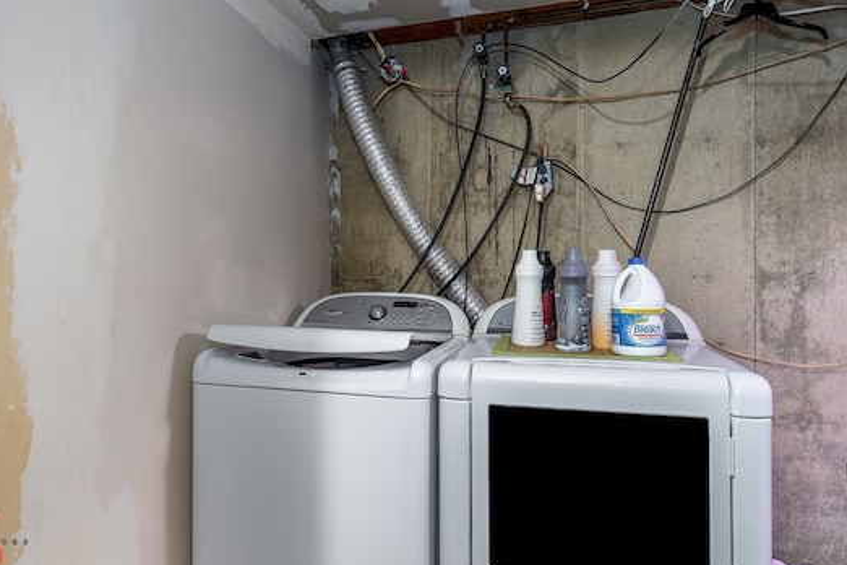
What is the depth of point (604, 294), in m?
1.396
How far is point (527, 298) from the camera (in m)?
1.438
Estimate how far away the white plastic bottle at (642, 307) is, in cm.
125.0
